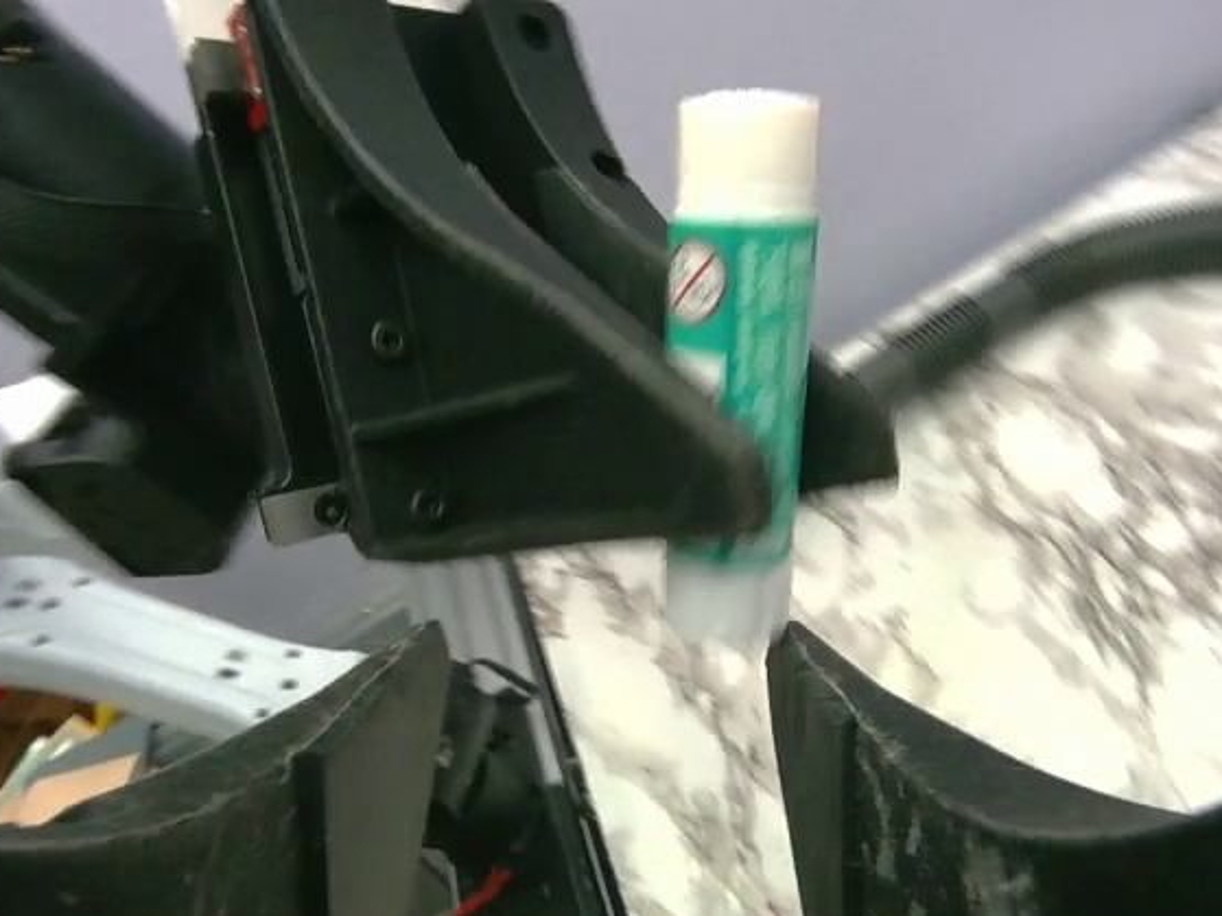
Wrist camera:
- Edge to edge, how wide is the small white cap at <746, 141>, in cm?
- The small white cap at <746, 141>: about 1.7 cm.
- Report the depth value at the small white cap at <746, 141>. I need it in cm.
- Depth: 10.5 cm.
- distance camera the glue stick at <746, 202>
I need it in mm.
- Approximately 107 mm.
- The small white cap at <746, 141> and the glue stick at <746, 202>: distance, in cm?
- Best guess: 0.7 cm.
